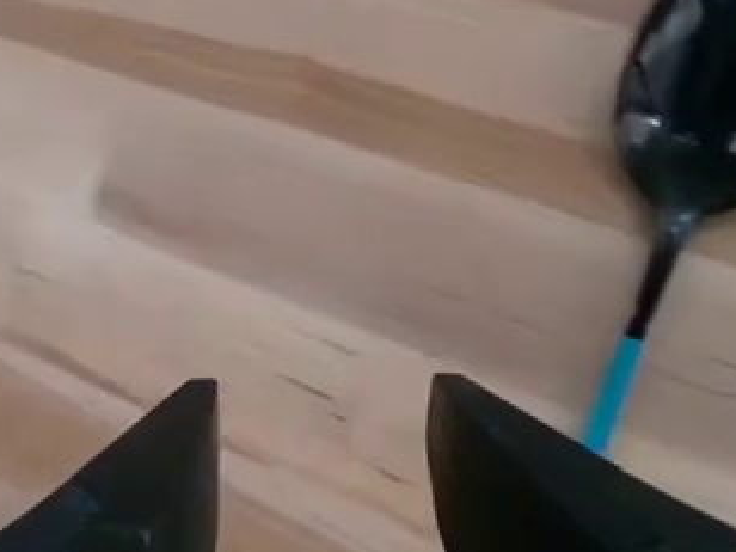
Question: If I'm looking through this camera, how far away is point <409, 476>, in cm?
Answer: about 20.7 centimetres

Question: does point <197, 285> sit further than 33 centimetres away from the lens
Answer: no

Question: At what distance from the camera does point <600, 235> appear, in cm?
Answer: about 19.3 centimetres

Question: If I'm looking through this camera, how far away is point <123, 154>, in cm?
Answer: about 21.9 centimetres

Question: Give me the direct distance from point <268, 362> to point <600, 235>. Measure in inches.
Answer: about 3.6 inches

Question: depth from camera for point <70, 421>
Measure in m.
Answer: about 0.229 metres

